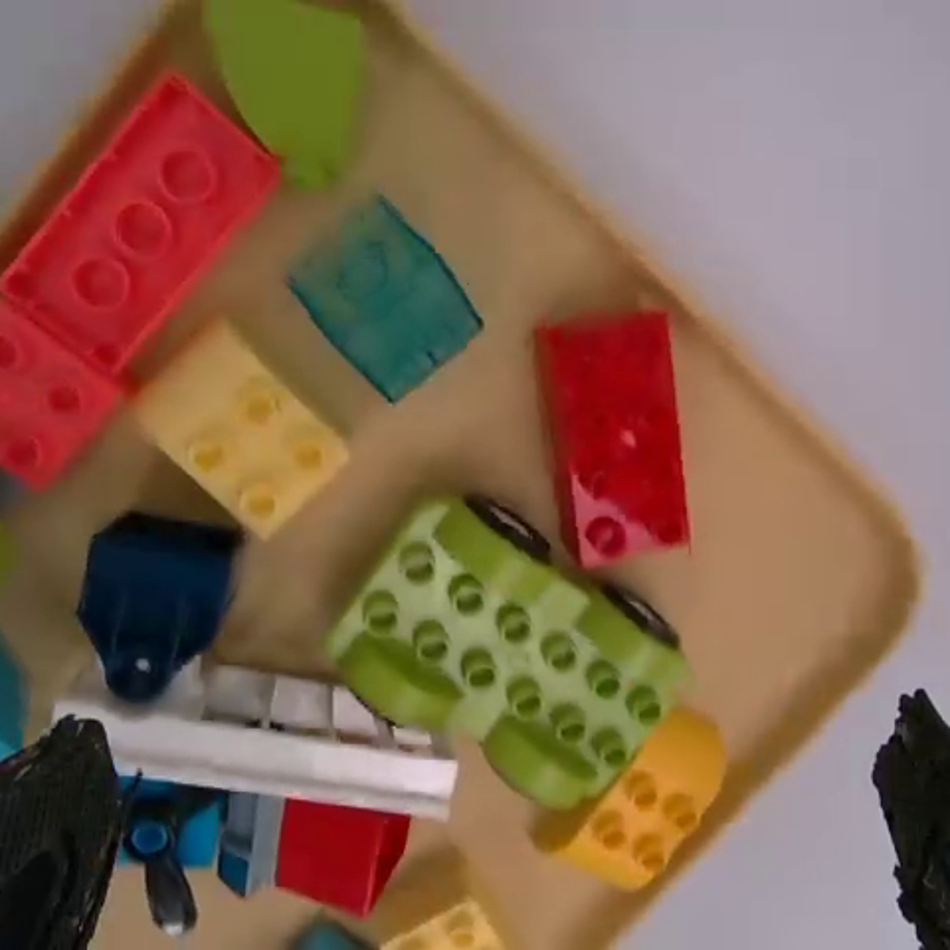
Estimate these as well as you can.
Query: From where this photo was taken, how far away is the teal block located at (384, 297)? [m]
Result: about 0.188 meters
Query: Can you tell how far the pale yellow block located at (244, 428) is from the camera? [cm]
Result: about 18.8 centimeters
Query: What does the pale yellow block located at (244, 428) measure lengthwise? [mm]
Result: about 45 millimeters
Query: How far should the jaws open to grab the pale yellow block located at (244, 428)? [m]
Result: about 0.032 meters
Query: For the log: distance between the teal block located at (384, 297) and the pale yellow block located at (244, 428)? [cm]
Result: about 4.7 centimeters
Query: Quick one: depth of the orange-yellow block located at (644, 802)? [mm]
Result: about 233 millimeters
